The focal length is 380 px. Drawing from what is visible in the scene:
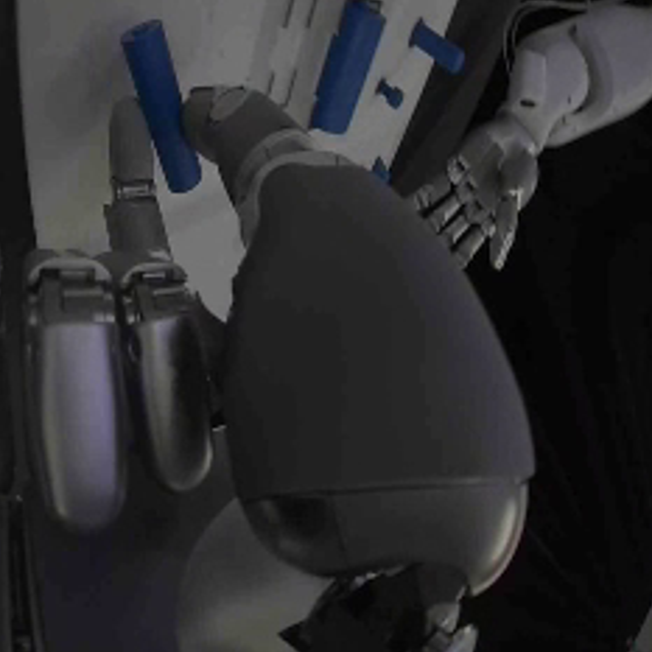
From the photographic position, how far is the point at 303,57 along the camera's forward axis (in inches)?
6.83

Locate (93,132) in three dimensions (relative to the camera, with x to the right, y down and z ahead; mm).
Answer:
(-87, -57, 115)

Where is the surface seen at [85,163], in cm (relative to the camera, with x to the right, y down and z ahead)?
(-9.3, -4.9, 12.0)

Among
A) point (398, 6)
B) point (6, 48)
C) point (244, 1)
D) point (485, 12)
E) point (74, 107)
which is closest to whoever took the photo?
point (6, 48)

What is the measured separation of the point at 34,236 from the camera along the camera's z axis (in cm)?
12.3

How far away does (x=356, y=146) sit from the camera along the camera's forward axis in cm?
31.3

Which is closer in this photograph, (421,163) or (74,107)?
(74,107)

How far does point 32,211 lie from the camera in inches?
4.50

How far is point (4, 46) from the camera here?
7.0 centimetres

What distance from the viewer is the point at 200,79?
14.2 centimetres

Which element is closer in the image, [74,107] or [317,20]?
[74,107]

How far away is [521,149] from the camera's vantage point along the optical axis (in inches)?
16.60

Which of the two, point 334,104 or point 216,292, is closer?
point 334,104

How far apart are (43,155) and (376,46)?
0.565ft

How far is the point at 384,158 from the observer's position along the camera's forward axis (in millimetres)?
398

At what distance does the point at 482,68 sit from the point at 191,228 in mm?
627

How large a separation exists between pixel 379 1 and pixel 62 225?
19.3 centimetres

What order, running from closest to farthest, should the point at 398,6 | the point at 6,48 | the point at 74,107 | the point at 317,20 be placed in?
the point at 6,48
the point at 74,107
the point at 317,20
the point at 398,6

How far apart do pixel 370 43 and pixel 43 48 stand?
160 millimetres

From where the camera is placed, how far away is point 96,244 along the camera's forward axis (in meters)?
0.150

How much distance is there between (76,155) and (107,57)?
3.4 centimetres

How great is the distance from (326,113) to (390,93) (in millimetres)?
99

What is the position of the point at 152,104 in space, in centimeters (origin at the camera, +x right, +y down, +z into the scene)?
(-5.8, -6.0, 10.9)
